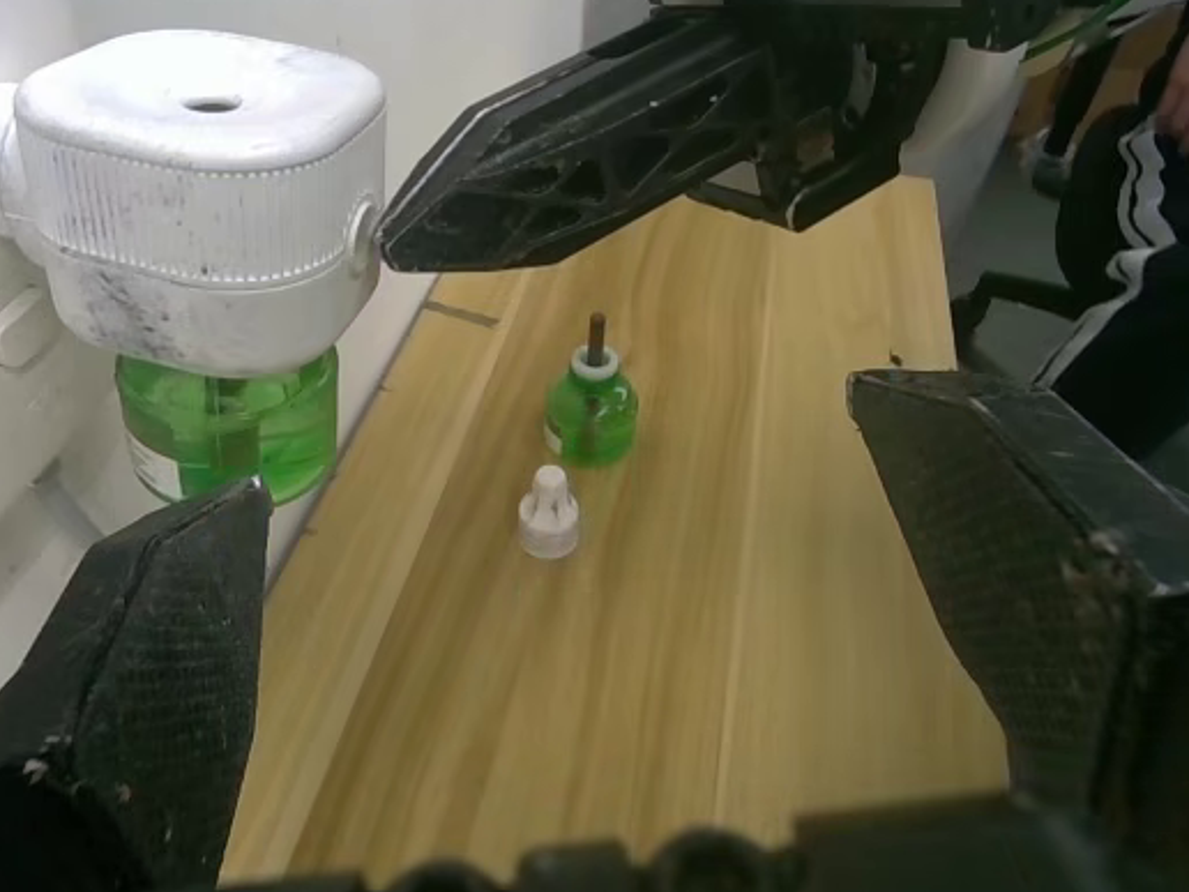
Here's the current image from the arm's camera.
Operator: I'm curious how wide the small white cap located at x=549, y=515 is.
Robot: Maybe 2.6 centimetres.
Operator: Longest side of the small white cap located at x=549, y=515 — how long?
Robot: My estimate is 4.0 centimetres.
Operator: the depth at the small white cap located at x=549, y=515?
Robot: Estimated at 38.7 centimetres.
